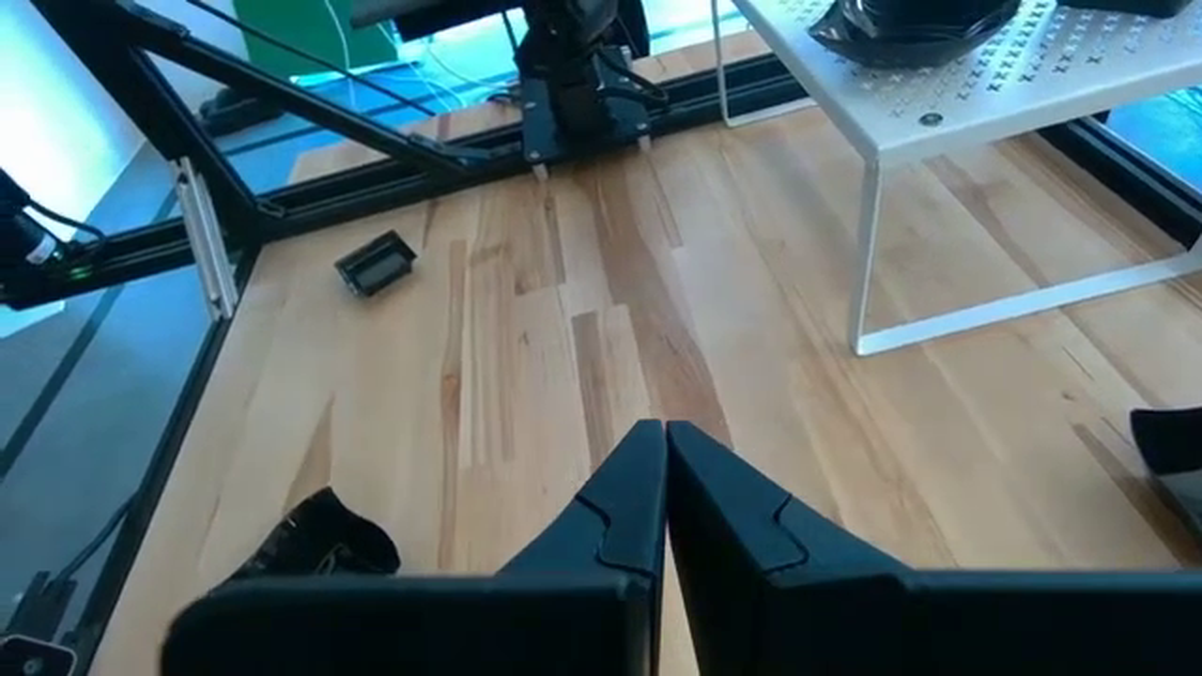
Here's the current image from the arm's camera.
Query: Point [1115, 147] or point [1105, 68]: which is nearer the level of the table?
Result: Point [1115, 147] is lower.
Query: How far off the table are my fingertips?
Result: The tips are 9.1 in up.
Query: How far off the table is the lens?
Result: The camera is at 12.8 in.
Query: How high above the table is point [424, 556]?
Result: It's 0.0 in up.
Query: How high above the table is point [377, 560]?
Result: It's 1.1 in up.
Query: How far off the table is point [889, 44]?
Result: It's 6.8 in up.
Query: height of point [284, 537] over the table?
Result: Its height is 1.4 in.
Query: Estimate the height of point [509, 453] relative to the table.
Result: Its height is 0.0 in.
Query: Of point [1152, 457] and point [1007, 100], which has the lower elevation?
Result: It's point [1152, 457].
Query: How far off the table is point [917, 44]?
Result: It's 6.8 in up.
